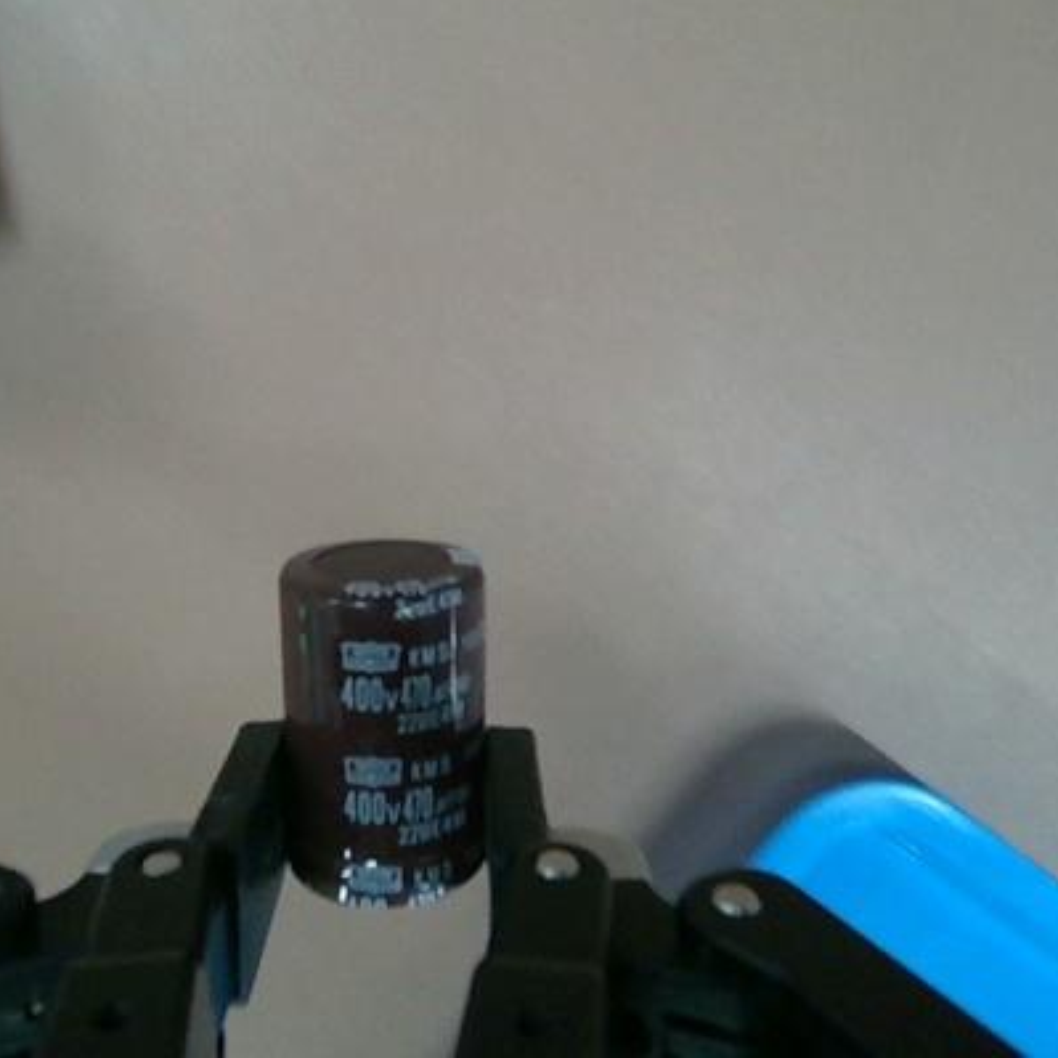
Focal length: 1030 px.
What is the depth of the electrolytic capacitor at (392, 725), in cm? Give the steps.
True size ≈ 2.8 cm
Edges: (285, 725), (483, 725)
Size in the image = 483 - 285 = 198 px
Depth = focal length * true size / size in the image = 1030 * 2.8 / 198 = 14.6 cm
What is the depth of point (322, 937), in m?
0.320
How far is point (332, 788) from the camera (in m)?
0.138
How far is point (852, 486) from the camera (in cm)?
31.2
